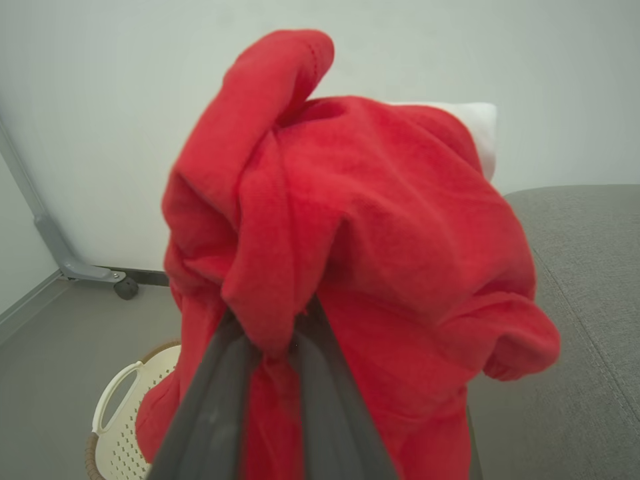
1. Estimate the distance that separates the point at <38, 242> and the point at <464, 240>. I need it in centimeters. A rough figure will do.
about 107 centimeters
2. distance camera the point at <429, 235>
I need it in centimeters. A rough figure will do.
about 8 centimeters
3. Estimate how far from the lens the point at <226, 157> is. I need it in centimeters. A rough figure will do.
about 7 centimeters
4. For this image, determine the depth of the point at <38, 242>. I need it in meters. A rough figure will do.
about 0.81 meters
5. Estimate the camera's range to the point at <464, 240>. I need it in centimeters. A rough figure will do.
about 10 centimeters
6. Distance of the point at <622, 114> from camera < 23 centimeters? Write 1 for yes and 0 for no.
0
